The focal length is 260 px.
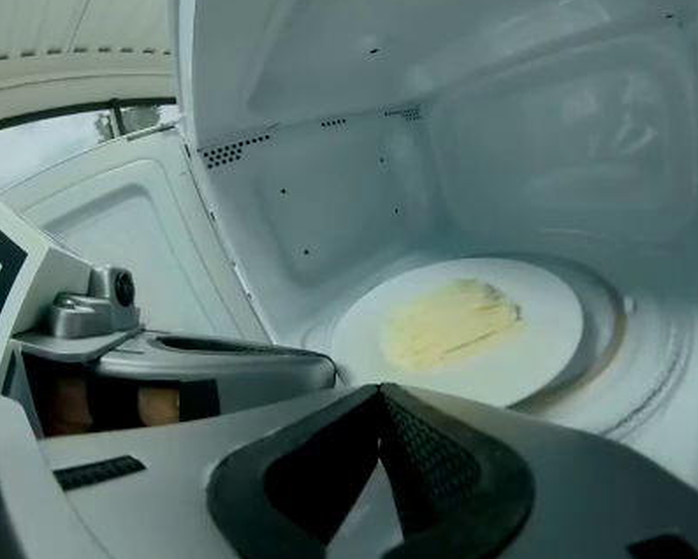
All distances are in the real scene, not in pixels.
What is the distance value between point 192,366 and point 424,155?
12.37 inches

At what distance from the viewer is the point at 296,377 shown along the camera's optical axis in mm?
112

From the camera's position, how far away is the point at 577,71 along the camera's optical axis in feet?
0.424

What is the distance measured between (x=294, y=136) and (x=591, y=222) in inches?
11.34

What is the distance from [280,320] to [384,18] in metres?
0.239

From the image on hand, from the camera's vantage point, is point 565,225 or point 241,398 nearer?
point 241,398

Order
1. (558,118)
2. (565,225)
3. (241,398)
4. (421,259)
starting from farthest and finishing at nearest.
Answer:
(421,259)
(565,225)
(558,118)
(241,398)

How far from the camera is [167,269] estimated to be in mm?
201

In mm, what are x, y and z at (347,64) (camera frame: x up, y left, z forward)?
(147, 5, 150)

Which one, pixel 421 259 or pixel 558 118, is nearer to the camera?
pixel 558 118

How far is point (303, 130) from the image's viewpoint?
0.730 ft

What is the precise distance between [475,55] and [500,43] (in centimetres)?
2.6

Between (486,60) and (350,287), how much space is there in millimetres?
251

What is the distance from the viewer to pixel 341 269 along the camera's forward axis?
10.97 inches

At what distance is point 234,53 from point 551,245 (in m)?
0.286

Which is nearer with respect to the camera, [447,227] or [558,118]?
[558,118]

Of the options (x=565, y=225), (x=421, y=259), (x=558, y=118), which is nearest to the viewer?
(x=558, y=118)

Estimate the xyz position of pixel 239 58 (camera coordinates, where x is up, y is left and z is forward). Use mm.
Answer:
(88, 47, 85)

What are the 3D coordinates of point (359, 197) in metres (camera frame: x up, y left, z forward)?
(0.089, -0.011, 0.282)

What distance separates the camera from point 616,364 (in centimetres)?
8.7

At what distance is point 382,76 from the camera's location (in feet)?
0.607

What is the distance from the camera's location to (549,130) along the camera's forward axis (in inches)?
7.04

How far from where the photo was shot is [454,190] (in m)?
0.301
